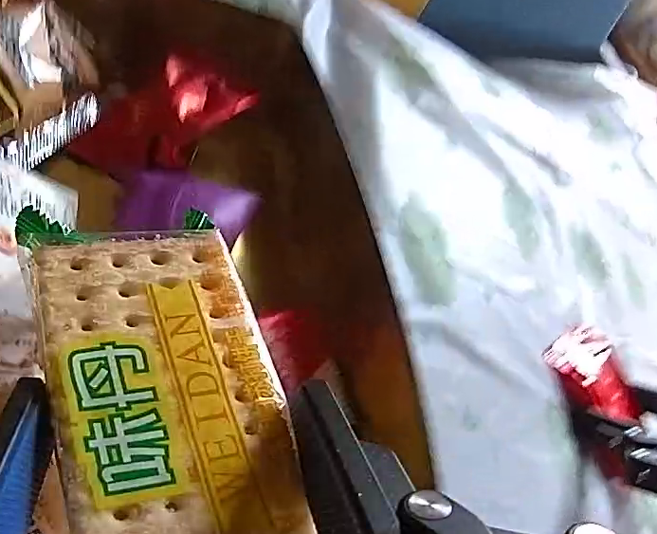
In terms of depth, which comes first from the camera: pixel x=238, y=421 or pixel x=482, y=425?
pixel x=238, y=421

Tell me if pixel x=517, y=228 is nearer to the camera than 21 cm.
no

Give the pixel coordinates of the green-edged cracker packet.
x=166, y=409

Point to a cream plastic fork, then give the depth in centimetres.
not in the image

